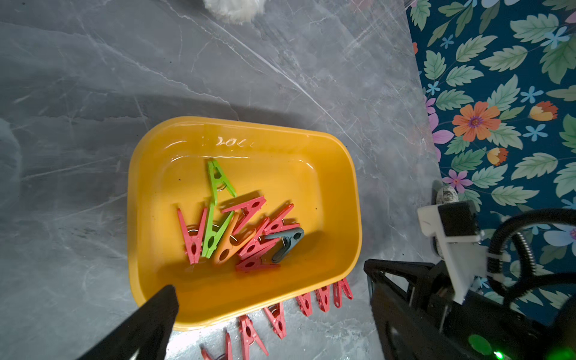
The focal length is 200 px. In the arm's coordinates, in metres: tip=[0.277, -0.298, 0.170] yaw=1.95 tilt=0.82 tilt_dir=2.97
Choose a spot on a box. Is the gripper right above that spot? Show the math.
Box: at (249, 126)
Where the gripper would land: (213, 256)
Error right in the image ≈ 0.014 m
Error up in the image ≈ 0.121 m
Image right, in the arm's axes = (cos(yaw), sin(yaw)) = (cos(1.95), sin(1.95)) = (-0.370, 0.929)
Image up, in the arm's axes = (-sin(yaw), cos(yaw)) = (-0.929, -0.370)
Move = error right × image right + error up × image up = 0.014 × (-0.370, 0.929) + 0.121 × (-0.929, -0.370) = (-0.118, -0.032) m
Goal = tip + move = (0.277, -0.298) + (-0.118, -0.032) = (0.159, -0.330) m
Length of the move = √((-0.118)² + (-0.032)²) = 0.122 m
Lined up (within 0.02 m)? 0.122 ≥ 0.02, so no
